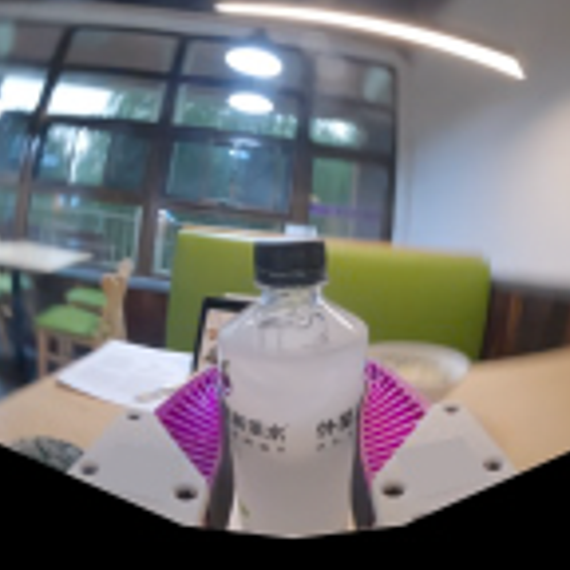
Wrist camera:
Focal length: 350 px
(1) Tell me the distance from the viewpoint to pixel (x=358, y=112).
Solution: 3.1m
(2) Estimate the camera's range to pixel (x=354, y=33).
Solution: 2.8m
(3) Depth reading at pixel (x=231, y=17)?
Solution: 2.6m
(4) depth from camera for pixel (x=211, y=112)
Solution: 2.9m
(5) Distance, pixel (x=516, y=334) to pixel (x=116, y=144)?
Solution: 3.3m
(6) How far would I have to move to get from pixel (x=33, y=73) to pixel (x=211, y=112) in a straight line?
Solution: 2.0m
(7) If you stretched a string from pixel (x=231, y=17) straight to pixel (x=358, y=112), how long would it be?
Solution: 1.7m
